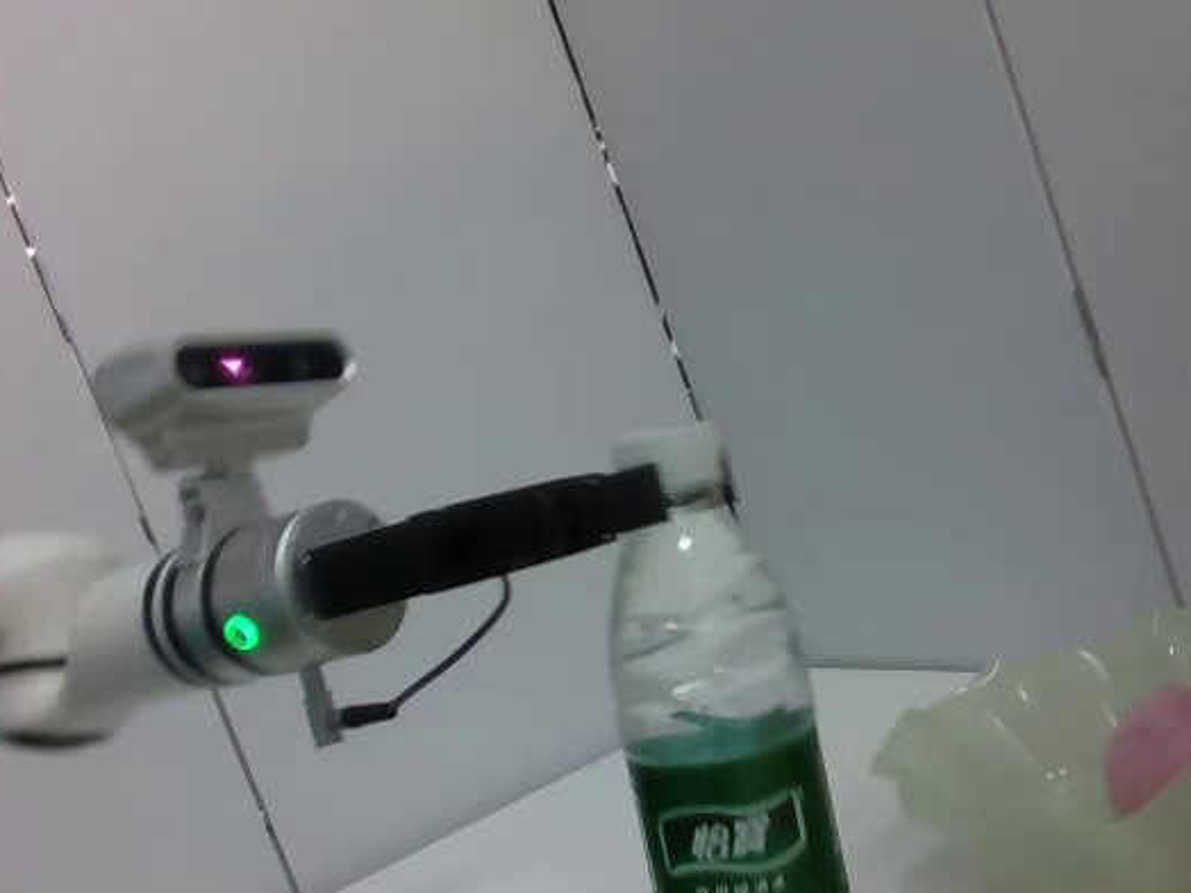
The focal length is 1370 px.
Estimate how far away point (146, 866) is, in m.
0.876
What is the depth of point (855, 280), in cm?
83.2
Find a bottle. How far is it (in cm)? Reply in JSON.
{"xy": [710, 680], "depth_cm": 41.9}
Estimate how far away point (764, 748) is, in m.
0.418
